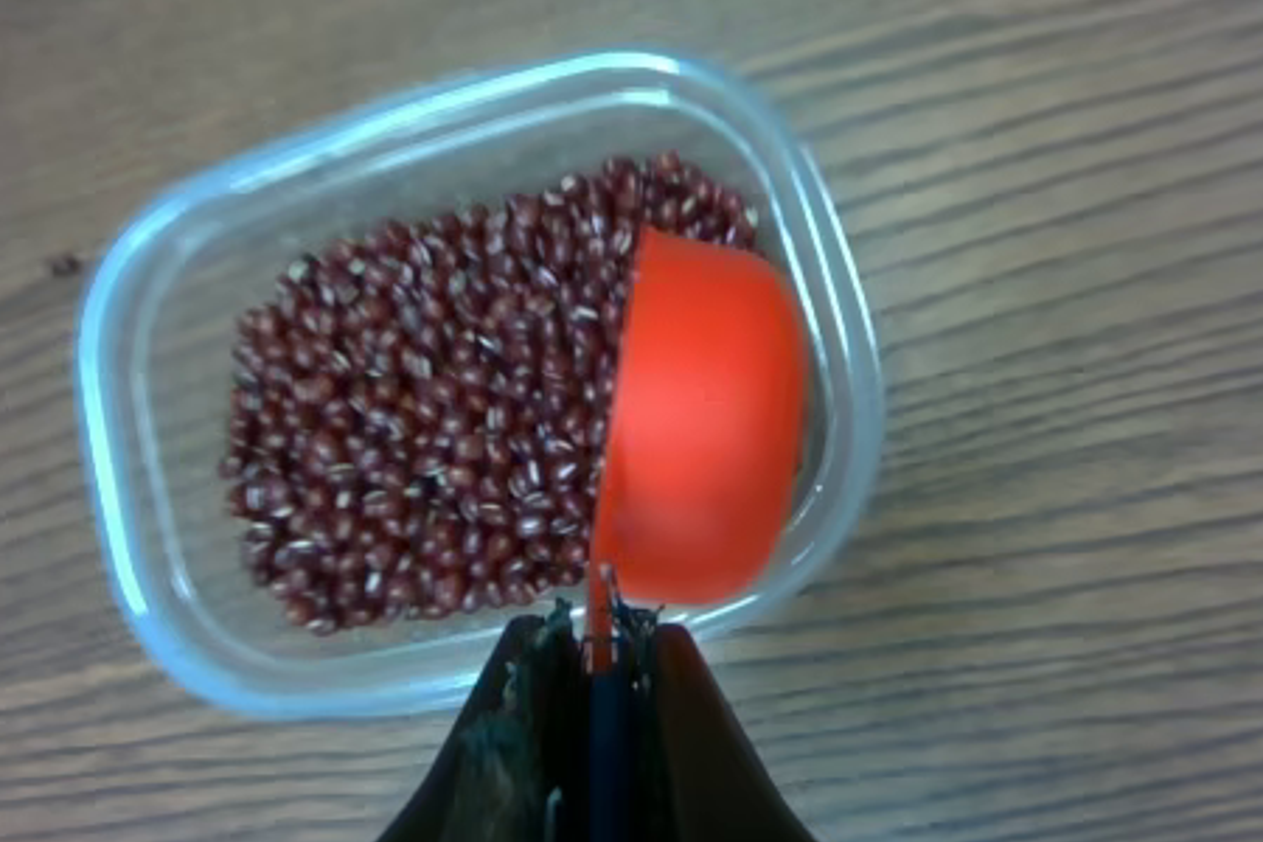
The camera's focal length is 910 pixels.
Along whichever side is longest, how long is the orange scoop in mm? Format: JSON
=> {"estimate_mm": 53}
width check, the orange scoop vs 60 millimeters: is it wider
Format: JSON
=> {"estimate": false}
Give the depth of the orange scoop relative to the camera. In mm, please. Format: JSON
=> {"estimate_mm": 126}
